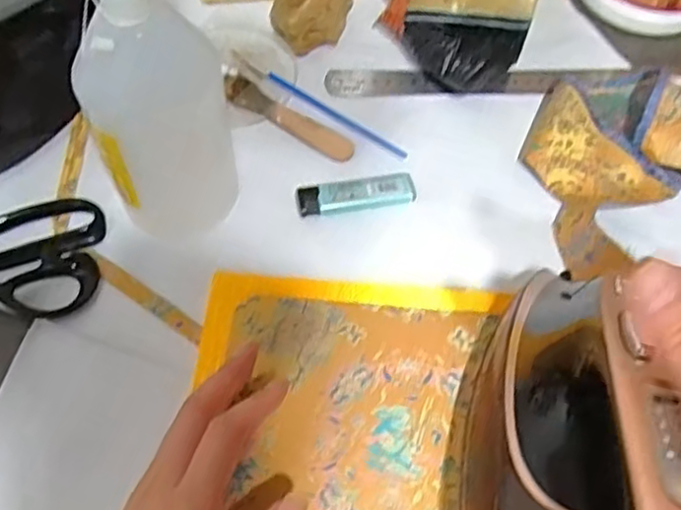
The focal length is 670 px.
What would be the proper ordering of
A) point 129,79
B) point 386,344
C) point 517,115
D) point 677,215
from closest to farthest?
point 129,79, point 386,344, point 677,215, point 517,115

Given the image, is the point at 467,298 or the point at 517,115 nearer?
the point at 467,298

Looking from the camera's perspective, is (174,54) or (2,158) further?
(2,158)

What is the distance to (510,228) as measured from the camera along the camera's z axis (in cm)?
44.8

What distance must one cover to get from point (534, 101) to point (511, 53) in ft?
0.163

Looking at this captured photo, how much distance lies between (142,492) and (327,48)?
370 millimetres

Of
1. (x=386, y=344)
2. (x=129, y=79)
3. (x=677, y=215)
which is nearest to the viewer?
(x=129, y=79)

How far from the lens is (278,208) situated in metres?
0.452

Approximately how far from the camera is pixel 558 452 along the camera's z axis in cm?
32.9

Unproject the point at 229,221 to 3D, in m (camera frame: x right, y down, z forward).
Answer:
(-0.075, -0.023, 0.450)

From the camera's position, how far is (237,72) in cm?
50.4

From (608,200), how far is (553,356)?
195 millimetres

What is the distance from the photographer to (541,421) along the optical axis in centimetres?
32.9

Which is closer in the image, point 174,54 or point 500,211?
point 174,54

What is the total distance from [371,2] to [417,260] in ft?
0.820

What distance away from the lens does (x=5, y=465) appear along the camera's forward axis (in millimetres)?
365

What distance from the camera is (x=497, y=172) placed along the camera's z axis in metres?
0.469

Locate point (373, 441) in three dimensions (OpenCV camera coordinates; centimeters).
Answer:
(1.8, 10.4, 37.2)

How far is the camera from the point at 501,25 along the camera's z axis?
0.477m

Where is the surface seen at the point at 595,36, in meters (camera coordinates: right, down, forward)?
(0.214, -0.183, 0.556)

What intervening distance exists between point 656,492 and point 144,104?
1.006 ft

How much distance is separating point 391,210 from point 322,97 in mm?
113

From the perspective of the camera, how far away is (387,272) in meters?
0.434
